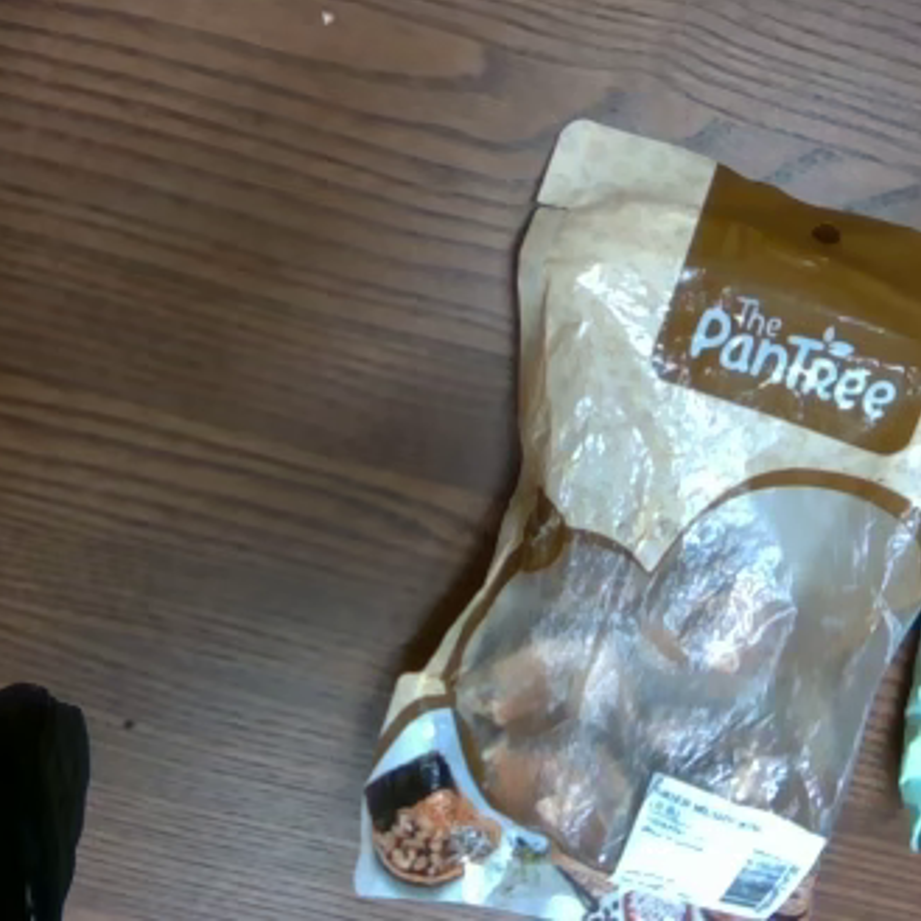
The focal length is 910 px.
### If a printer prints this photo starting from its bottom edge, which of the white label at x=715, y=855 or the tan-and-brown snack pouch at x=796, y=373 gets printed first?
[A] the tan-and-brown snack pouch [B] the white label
[B] the white label

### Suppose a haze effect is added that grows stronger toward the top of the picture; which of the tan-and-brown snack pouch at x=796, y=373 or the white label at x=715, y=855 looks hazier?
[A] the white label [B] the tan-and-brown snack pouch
[B] the tan-and-brown snack pouch

